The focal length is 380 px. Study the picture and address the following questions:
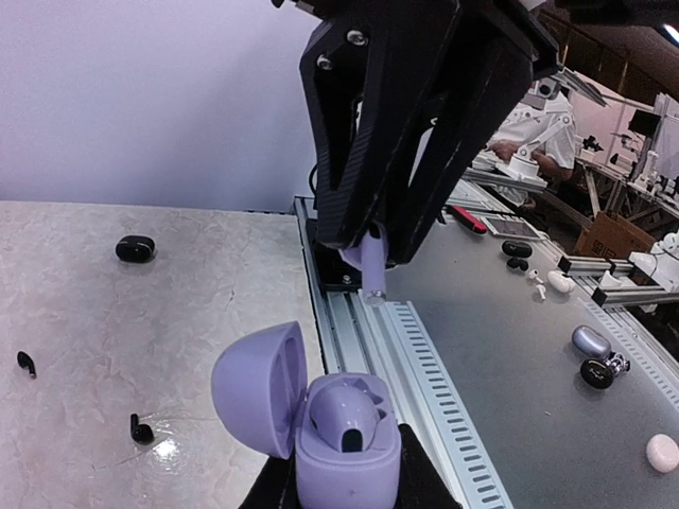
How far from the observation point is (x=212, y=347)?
35.6 cm

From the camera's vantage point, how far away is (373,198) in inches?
3.83

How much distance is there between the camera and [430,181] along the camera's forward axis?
0.105 meters

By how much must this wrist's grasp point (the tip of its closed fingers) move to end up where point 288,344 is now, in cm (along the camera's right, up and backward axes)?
(-1.4, 3.0, 0.8)

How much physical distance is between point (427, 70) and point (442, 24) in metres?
0.014

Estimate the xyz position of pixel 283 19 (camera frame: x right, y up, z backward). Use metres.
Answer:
(-0.100, 0.413, -0.562)

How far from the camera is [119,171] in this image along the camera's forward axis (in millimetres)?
637

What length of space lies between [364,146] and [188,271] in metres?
0.424

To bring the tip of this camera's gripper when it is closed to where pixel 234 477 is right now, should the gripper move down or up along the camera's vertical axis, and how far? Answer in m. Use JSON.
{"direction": "down", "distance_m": 0.116}

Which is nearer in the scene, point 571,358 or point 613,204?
point 571,358

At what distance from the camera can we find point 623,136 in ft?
9.654

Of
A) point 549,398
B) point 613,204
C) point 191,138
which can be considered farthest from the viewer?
point 613,204

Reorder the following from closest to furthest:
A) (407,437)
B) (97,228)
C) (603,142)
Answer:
1. (407,437)
2. (97,228)
3. (603,142)

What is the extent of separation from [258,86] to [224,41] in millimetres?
105

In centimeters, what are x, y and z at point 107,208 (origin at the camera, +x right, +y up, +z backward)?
(-41.4, 8.4, -57.5)

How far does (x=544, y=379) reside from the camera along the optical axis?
1.269 ft

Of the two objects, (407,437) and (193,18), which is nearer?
(407,437)

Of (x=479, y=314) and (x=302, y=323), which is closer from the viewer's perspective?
(x=302, y=323)

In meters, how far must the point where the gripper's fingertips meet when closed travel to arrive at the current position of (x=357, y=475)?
0.040

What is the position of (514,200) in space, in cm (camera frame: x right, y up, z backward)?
(74.5, 23.5, -148.7)

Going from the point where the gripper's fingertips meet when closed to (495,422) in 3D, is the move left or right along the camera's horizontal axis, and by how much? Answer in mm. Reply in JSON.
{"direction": "right", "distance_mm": 152}

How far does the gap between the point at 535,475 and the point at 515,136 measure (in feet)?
4.294

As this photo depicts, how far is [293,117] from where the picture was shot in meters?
0.658

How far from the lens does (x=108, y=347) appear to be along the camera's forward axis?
0.321 m

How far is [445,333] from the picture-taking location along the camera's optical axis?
438 millimetres

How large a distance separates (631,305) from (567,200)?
3.691 meters

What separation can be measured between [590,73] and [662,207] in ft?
8.158
